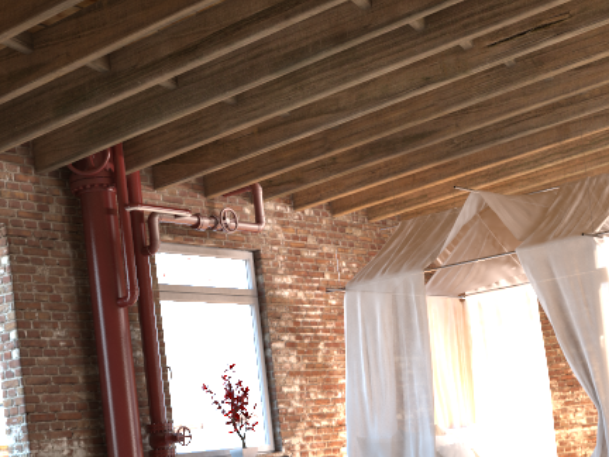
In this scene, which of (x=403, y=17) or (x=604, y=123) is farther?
(x=604, y=123)

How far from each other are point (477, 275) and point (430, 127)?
1492 millimetres

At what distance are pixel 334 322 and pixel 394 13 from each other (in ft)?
15.8

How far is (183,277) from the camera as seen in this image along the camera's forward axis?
10.5m

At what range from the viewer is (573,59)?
28.7ft

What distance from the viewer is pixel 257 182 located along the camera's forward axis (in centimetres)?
1081

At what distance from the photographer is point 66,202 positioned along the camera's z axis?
9.61 metres

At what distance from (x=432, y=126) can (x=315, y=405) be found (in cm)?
289

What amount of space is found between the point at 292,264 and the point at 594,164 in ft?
9.86

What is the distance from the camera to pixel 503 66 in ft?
29.8

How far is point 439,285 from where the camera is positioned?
35.5ft

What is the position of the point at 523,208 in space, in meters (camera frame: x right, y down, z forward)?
(1.66, -0.16, 9.46)

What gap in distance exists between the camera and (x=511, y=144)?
36.1 ft

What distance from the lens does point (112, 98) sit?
8148 mm

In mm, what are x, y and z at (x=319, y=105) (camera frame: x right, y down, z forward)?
(114, -890, 9355)

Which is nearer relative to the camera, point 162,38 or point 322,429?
point 162,38

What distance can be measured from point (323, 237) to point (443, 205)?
4.91 ft

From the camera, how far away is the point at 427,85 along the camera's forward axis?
877 centimetres

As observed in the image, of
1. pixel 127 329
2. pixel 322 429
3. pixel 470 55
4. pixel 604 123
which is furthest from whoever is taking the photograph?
pixel 322 429

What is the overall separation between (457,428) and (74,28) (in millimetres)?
5103

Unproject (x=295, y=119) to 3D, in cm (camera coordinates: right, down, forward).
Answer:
(-6, -80, 949)

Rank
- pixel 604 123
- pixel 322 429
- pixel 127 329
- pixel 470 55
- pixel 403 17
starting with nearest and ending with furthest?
pixel 403 17, pixel 470 55, pixel 127 329, pixel 604 123, pixel 322 429

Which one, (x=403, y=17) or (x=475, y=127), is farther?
(x=475, y=127)
